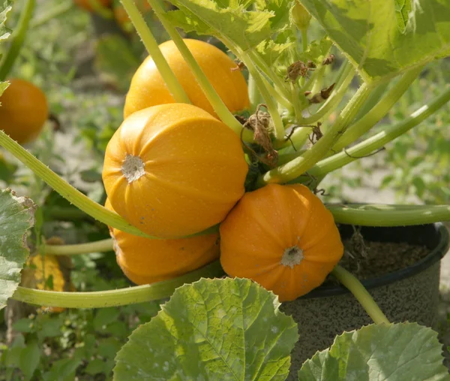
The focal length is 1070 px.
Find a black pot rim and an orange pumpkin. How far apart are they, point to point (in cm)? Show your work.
Black pot rim: pixel (393, 275), depth ≈ 97.8 cm
Orange pumpkin: pixel (173, 170), depth ≈ 94.4 cm
Difference in the image plane ≈ 22.0 cm
Depth difference = 97.8 − 94.4 = 3.4 cm
Distance = √(difference in the image plane² + depth difference²) = √(22.0² + 3.4²) = 22.3 cm
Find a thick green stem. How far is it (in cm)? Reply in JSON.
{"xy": [115, 295], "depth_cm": 98.9}
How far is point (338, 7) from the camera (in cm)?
82.5
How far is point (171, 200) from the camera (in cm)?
94.9
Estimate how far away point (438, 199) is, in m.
1.43
